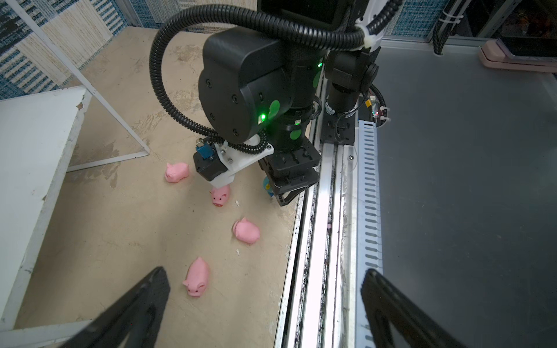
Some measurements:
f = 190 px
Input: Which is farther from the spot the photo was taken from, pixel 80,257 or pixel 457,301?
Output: Pixel 80,257
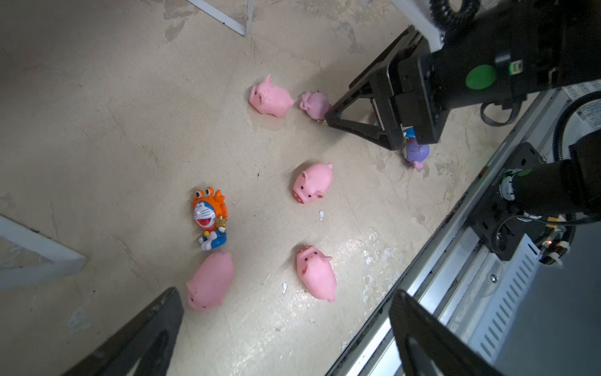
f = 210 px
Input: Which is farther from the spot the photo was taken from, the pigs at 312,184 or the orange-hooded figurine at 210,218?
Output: The pigs
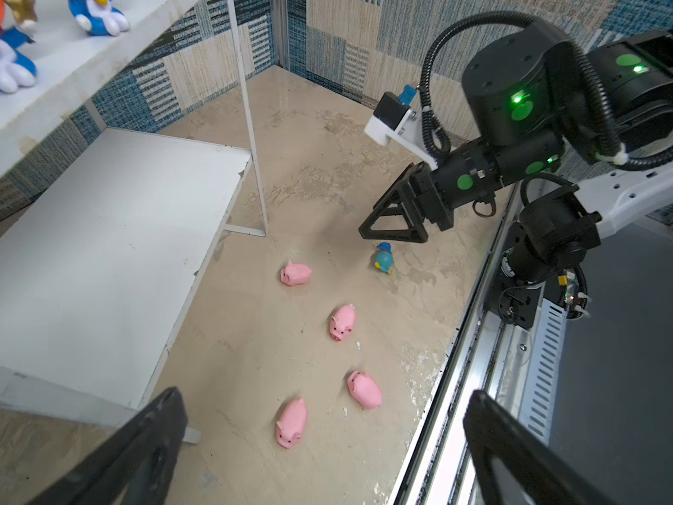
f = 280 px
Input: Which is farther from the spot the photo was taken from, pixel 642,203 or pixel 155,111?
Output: Pixel 155,111
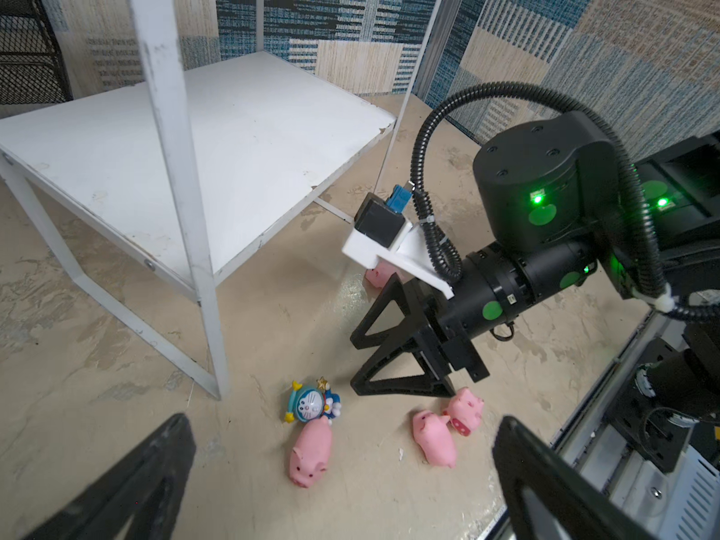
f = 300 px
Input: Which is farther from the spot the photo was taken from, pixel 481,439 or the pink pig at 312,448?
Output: Pixel 481,439
